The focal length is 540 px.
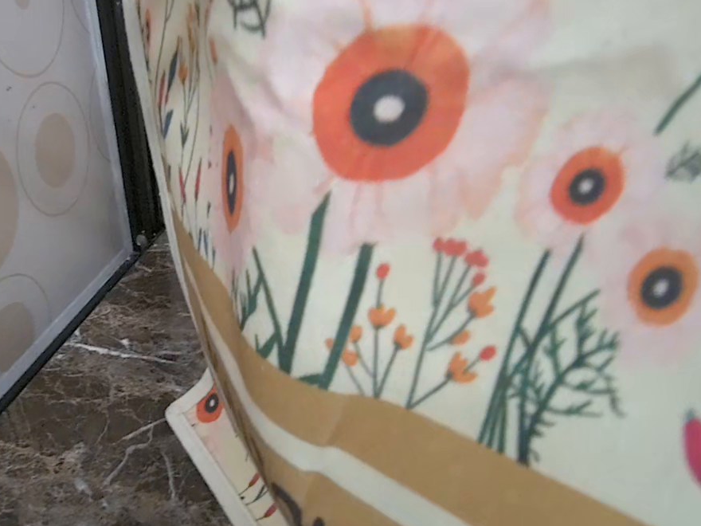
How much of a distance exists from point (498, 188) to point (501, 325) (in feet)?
0.09

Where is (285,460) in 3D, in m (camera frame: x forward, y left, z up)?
(0.150, 0.018, -0.053)

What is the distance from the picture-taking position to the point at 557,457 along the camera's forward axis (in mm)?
129

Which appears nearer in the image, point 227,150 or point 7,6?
point 227,150

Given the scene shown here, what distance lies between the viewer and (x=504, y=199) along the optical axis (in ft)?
0.43

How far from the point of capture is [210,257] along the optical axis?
0.17m

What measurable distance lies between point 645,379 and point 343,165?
7.3 cm

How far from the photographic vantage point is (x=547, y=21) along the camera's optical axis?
4.76 inches

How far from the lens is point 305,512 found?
150 millimetres

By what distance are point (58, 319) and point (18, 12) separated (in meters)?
0.24

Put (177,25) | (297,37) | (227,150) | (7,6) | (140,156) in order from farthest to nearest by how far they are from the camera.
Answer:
1. (140,156)
2. (7,6)
3. (177,25)
4. (227,150)
5. (297,37)

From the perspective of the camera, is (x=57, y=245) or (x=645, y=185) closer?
(x=645, y=185)

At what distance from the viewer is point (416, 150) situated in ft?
0.41

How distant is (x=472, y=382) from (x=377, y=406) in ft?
0.07

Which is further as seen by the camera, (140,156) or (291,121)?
(140,156)

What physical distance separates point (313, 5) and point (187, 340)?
32.1 cm

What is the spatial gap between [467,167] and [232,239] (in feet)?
0.20

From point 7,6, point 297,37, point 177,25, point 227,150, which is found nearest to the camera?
point 297,37

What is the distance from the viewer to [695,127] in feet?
0.41

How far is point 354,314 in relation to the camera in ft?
0.45

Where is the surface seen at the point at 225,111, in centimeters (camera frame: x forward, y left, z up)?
(14.2, 3.3, 3.7)

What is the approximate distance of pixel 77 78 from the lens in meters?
0.46

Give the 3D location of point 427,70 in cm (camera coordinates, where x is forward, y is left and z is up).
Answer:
(12.2, -1.3, 3.5)
